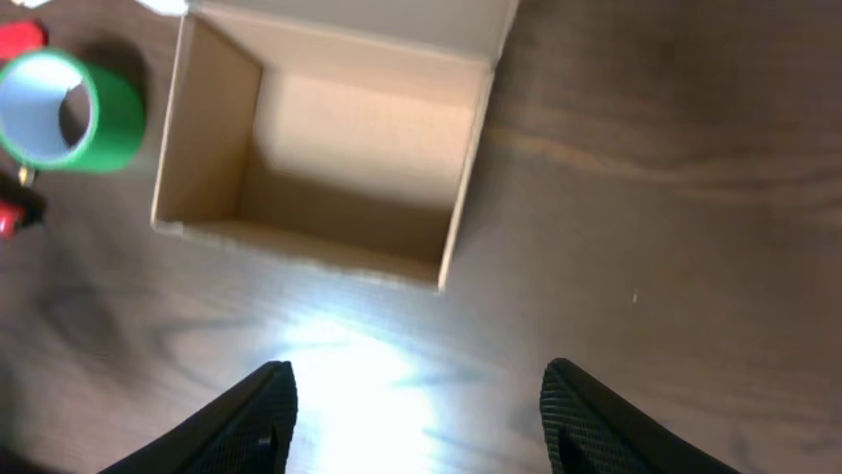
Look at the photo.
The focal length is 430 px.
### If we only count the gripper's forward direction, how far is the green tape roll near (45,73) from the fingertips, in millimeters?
291 millimeters.

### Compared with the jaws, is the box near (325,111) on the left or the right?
Left.

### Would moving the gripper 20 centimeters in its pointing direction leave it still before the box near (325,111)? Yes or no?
Yes.

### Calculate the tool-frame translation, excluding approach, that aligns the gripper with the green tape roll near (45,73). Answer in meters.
0.302 meters left, then 0.048 meters up.

